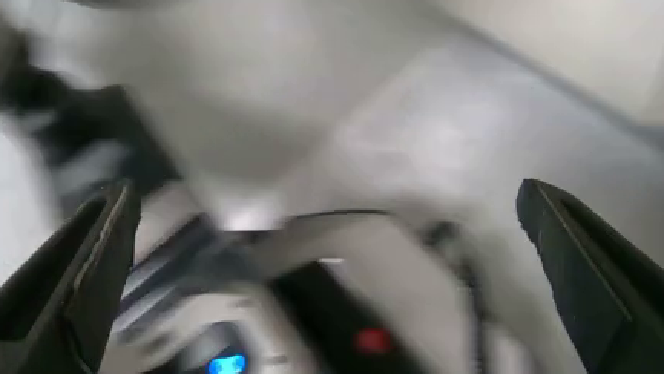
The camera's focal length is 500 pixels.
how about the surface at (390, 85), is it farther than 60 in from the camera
Nope.
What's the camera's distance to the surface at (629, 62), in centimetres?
64.0 cm.
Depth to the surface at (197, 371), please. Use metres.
0.493 m.
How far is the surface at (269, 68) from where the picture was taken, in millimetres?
852 mm.
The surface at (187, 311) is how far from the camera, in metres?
0.527 m.
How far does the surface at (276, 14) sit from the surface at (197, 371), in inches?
21.4 in.
